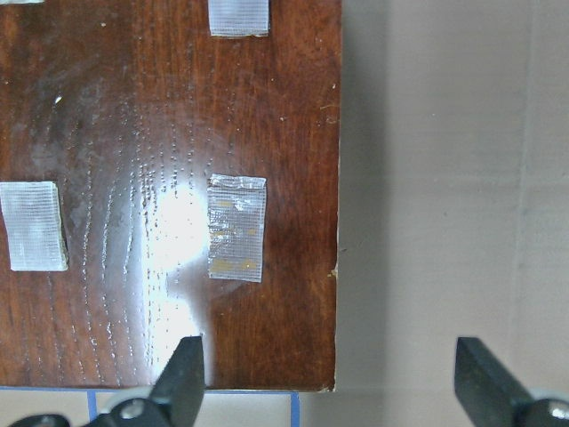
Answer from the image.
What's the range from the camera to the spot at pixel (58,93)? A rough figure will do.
Approximately 23 cm.
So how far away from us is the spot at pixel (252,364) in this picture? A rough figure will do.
The camera is 26 cm from the spot at pixel (252,364).
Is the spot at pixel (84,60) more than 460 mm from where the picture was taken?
no
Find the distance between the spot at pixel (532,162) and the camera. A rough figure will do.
Somewhere near 43 cm.
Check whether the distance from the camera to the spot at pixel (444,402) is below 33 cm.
no
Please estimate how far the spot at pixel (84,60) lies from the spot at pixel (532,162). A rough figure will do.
Around 42 cm.
